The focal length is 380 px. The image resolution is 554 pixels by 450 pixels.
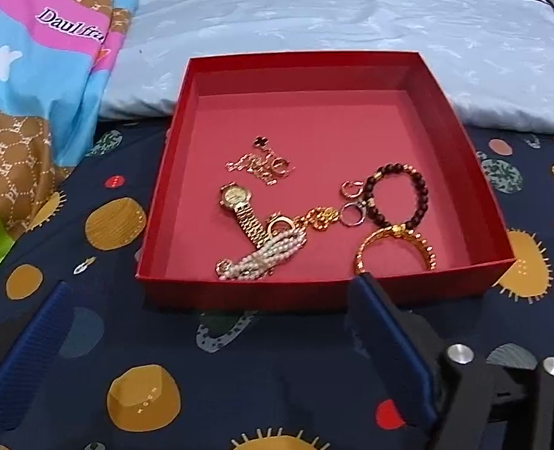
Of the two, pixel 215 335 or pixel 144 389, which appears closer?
pixel 144 389

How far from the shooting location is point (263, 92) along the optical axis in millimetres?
376

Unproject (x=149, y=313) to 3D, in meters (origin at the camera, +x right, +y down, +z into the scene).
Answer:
(-0.084, 0.063, 0.242)

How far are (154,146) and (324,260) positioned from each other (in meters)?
0.225

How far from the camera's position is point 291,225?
280mm

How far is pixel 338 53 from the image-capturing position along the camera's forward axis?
341 mm

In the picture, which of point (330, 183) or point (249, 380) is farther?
point (330, 183)

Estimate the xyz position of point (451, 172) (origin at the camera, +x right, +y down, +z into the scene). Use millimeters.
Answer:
(151, -39, 295)

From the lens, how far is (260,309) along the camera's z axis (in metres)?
0.238

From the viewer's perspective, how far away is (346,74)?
1.183 feet

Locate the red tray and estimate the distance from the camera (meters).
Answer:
(305, 296), 0.221 meters

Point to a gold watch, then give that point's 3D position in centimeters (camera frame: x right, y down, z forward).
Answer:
(241,204), at (-2.6, -1.5, 28.3)

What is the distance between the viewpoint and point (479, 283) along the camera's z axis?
0.227 meters

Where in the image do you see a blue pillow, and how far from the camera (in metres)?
(330, 21), 0.543 metres

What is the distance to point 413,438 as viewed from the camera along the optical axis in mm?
184

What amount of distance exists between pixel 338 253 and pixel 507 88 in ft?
1.135

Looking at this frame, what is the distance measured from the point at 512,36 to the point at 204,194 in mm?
666

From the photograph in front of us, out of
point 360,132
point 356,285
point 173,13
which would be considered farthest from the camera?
point 173,13

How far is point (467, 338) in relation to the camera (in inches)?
8.79

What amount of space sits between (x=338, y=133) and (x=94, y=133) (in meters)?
0.277
